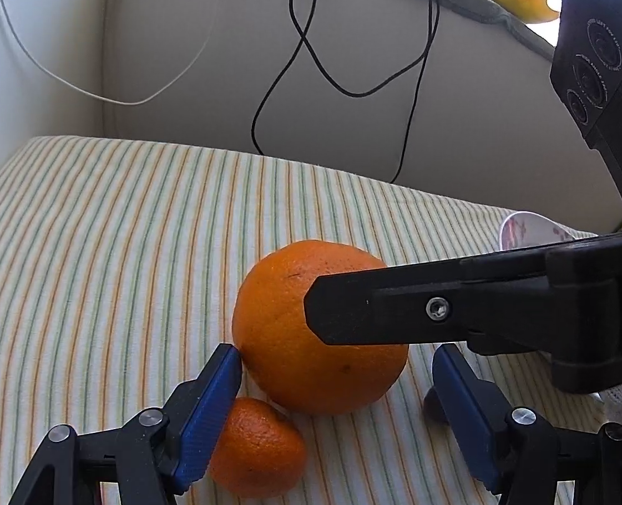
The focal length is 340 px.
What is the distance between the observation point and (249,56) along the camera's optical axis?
335 millimetres

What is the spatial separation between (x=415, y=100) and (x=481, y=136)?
12.9 centimetres

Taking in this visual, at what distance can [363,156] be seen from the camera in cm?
46.0

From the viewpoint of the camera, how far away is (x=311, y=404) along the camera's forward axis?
109 mm

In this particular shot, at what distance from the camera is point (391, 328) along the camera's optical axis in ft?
0.23

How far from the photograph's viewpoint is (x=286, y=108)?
1.292 ft

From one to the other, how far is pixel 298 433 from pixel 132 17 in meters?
0.41

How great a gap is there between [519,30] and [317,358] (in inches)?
18.43

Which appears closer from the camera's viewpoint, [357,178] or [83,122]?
[357,178]

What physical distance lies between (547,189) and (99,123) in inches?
29.55

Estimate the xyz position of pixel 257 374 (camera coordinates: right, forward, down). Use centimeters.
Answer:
(-1.9, 11.2, 4.2)

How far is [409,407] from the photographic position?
145 millimetres

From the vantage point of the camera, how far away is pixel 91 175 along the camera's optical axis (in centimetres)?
18.5

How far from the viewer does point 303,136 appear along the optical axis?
427 mm

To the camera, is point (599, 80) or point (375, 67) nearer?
point (599, 80)

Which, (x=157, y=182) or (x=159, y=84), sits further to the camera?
(x=159, y=84)

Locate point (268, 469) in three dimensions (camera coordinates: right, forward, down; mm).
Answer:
(-15, 91, 68)
